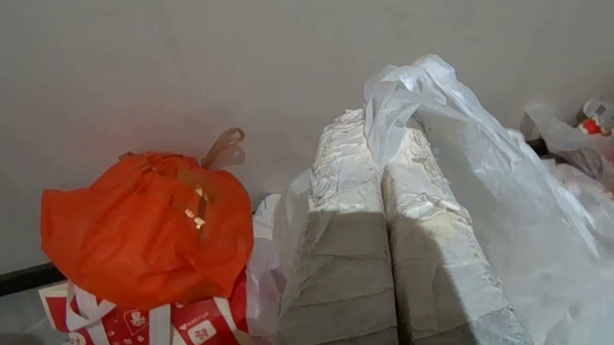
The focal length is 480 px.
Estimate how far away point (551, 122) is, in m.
0.81
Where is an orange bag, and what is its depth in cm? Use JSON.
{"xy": [147, 232], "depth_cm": 54.6}
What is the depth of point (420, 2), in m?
0.63
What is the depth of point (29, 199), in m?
0.69
